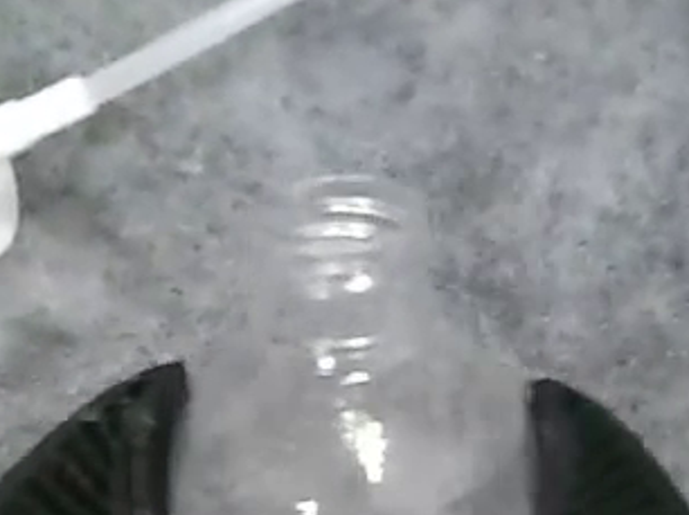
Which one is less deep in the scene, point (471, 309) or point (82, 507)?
Point (82, 507).
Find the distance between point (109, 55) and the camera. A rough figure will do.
12 cm.
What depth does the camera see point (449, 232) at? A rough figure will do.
13 cm.
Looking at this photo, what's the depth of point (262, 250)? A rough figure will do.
13 cm.
